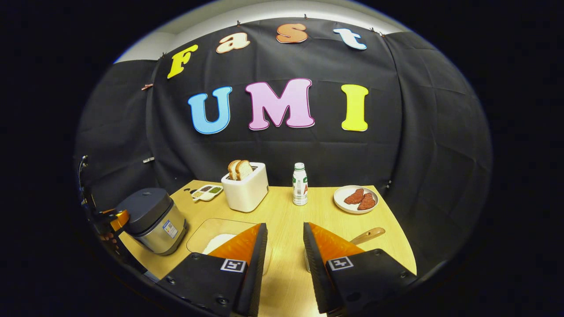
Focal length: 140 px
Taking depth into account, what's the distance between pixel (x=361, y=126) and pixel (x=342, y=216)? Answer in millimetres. about 560 millimetres
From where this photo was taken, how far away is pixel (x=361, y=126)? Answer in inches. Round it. about 27 inches
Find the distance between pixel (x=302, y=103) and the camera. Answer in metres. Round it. about 0.68 metres
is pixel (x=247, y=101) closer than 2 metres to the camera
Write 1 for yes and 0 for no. 1
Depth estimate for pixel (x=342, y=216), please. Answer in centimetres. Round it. about 46 centimetres
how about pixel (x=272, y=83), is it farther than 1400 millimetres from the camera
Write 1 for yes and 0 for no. 0
